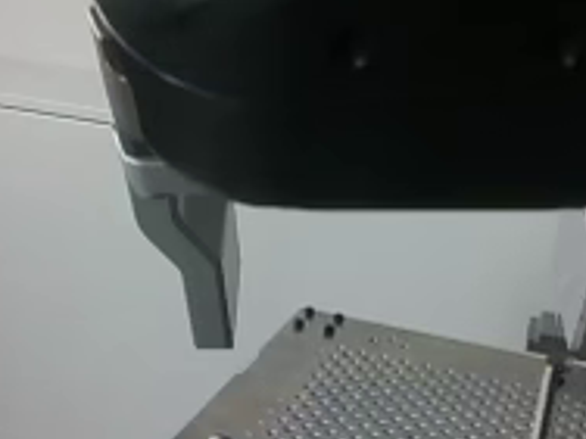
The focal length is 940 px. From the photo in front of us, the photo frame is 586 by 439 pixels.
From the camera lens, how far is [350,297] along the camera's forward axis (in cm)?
141.8

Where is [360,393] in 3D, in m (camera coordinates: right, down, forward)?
(0.055, 0.143, 0.766)

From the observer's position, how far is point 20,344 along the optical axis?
1681 millimetres

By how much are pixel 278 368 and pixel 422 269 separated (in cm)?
60.0

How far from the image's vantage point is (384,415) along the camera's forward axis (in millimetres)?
736

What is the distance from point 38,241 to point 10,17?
450 millimetres

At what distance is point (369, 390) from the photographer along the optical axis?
771 millimetres

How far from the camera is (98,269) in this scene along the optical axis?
1568 mm

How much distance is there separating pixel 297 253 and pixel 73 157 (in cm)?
39.4

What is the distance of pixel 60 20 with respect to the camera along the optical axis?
1741 mm

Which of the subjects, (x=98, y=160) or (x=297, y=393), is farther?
(x=98, y=160)

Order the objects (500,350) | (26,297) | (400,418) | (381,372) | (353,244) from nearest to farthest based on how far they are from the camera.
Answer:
(400,418), (381,372), (500,350), (353,244), (26,297)

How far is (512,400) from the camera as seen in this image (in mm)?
774

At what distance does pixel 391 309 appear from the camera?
1402 mm

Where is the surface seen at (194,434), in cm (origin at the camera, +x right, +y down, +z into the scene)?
(-7.3, 15.9, 69.4)

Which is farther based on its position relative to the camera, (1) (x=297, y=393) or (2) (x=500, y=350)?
(2) (x=500, y=350)

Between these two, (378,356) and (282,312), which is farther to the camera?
(282,312)

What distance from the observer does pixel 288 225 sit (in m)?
1.418

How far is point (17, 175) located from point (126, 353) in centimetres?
34.2

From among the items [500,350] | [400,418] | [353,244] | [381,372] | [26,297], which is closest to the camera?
[400,418]

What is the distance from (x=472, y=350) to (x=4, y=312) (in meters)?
1.055

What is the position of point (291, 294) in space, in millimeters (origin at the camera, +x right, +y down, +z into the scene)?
(-2, 115, 1452)

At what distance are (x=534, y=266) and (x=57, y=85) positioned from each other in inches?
33.08
